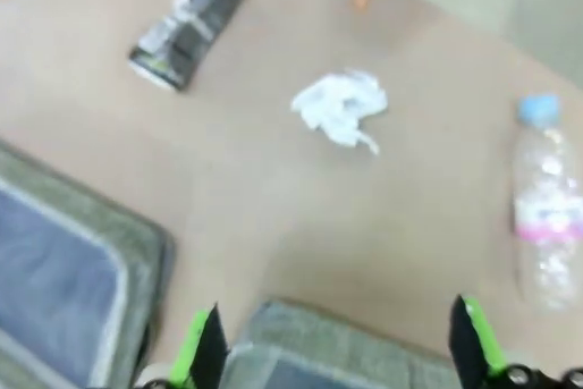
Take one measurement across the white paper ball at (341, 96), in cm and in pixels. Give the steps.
Actual size: about 5.3 cm
Endpoints: (331, 140), (347, 72)
Size in the image = sqrt((347 - 331)^2 + (140 - 72)^2) = 70 px
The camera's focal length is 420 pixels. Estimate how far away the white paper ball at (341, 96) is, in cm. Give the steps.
Distance from the camera = focal length * actual size / size in the image = 420 * 5.3 / 70 = 31.8 cm
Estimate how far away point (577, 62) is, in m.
1.158
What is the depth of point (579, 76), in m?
1.160
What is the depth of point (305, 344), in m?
0.269
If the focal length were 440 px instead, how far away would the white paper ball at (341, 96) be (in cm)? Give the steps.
Distance from the camera = focal length * actual size / size in the image = 440 * 5.3 / 70 = 33.3 cm
